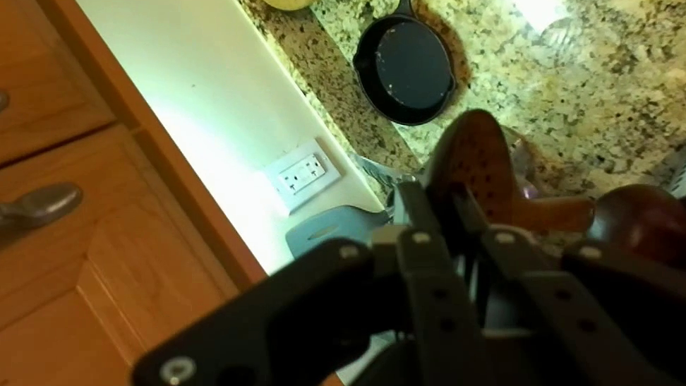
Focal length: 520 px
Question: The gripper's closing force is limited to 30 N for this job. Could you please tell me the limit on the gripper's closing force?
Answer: 30 N

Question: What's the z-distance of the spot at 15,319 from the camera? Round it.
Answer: Approximately 0.20 m.

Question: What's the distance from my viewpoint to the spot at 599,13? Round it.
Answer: Around 0.55 m.

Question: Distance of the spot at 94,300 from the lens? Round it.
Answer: It's 0.21 m away.

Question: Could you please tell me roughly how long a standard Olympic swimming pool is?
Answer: A standard Olympic swimming pool is 50 metres long.

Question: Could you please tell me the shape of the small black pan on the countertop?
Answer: Round, with a short handle

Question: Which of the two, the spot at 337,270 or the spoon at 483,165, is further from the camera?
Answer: The spoon at 483,165 is the farther one.

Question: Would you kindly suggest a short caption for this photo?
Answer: Gripper among utensils in a kitchen

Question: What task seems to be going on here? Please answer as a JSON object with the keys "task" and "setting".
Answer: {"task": "reaching toward or handling kitchen utensils", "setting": "kitchen counter"}

